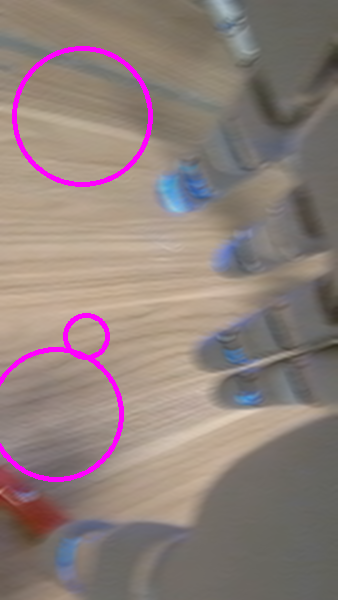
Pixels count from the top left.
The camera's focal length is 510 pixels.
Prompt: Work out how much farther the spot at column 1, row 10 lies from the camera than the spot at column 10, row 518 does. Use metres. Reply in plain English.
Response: Close to 0.300 metres.

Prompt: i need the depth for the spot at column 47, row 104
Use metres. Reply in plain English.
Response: About 0.483 metres from the camera.

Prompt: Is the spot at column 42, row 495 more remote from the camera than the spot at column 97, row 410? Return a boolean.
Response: false

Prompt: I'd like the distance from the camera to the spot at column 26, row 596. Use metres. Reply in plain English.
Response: It's 0.210 metres away.

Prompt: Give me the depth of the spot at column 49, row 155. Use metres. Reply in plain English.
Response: It's about 0.441 metres away.

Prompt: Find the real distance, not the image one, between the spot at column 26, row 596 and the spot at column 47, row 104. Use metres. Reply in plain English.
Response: Roughly 0.397 metres.

